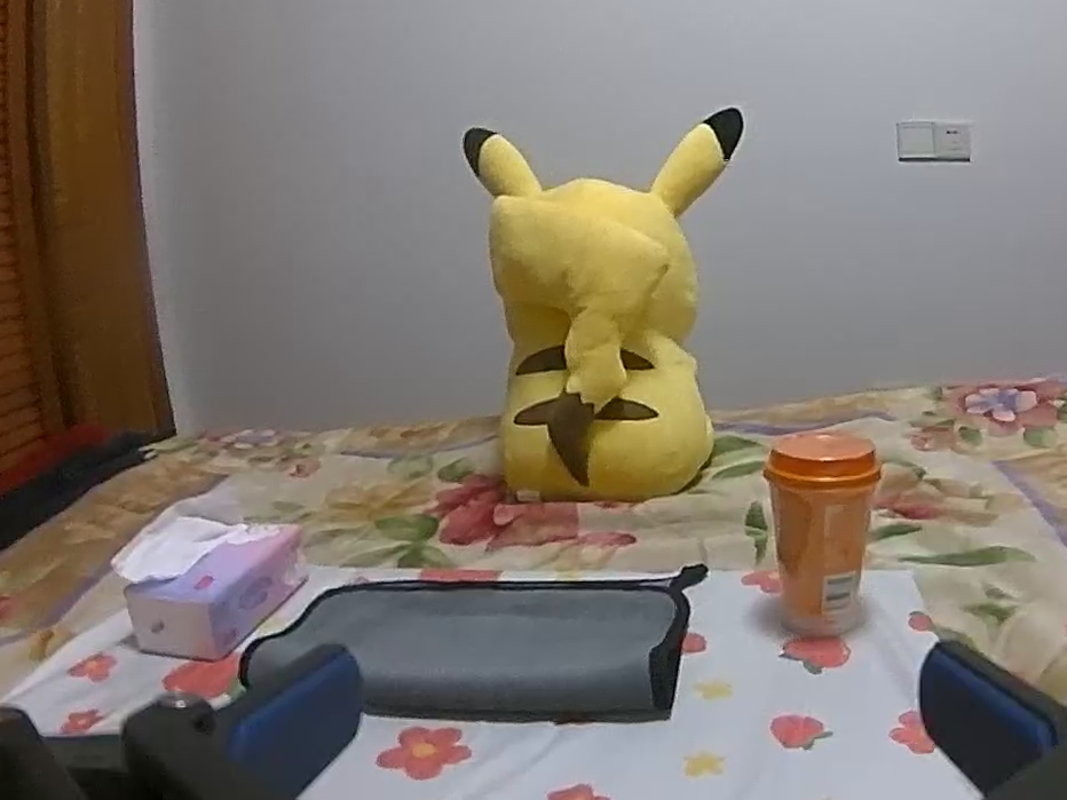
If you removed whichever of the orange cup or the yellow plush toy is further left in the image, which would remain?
The orange cup
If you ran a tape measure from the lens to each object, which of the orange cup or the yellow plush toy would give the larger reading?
The yellow plush toy
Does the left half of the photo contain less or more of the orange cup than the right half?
Less
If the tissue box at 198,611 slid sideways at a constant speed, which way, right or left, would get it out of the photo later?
Right
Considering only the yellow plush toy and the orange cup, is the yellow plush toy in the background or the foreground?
The background
